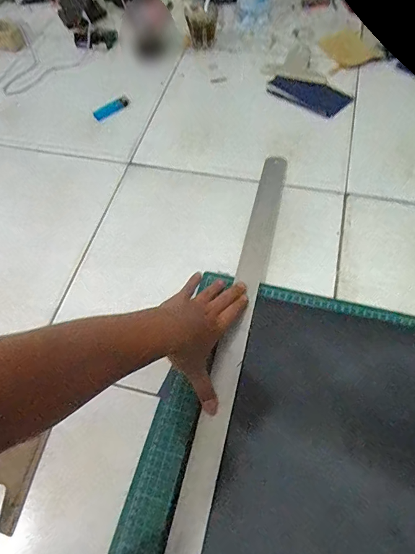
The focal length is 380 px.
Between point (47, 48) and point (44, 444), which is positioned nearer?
point (44, 444)

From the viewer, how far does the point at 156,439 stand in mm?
467

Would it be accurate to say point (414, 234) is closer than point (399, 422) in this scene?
No

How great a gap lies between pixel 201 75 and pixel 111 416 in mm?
720

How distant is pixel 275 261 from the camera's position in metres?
0.585

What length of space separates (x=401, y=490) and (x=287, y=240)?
359 millimetres

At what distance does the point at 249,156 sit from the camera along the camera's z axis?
694 mm

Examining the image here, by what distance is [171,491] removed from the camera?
43.9 cm

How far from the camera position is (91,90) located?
39.94 inches

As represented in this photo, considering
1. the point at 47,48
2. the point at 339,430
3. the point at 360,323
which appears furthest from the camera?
the point at 47,48

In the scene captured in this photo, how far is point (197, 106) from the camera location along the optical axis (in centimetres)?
77.9

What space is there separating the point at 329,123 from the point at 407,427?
55.9 centimetres

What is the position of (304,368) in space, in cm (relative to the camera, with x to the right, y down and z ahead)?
(12.4, 11.7, 48.3)

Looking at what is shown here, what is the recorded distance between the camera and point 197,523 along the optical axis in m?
0.414

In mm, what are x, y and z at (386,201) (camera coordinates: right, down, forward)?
(301, -127, 634)

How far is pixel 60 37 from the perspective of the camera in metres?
0.926

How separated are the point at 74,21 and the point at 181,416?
1.013 metres

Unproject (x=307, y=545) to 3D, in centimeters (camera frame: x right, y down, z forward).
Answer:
(10.6, 28.5, 40.0)

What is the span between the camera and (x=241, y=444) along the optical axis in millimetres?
450

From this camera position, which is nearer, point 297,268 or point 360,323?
point 360,323

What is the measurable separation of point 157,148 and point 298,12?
55.5 centimetres

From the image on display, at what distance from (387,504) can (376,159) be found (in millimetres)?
540

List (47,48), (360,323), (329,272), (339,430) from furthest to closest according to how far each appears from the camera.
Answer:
1. (47,48)
2. (329,272)
3. (360,323)
4. (339,430)
